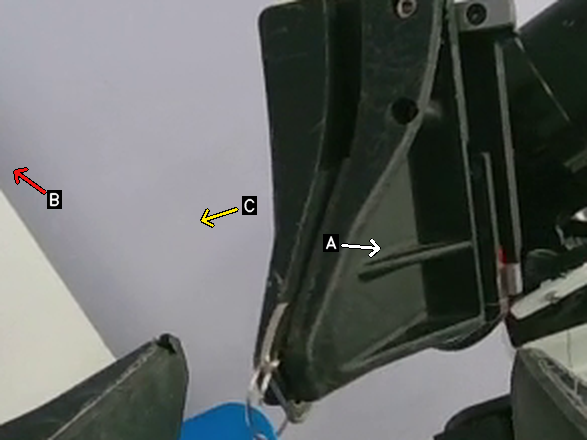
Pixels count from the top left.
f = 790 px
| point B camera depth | 91.3 centimetres |
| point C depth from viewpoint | 87.3 centimetres |
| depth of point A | 19.9 centimetres |
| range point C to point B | 22.0 centimetres |
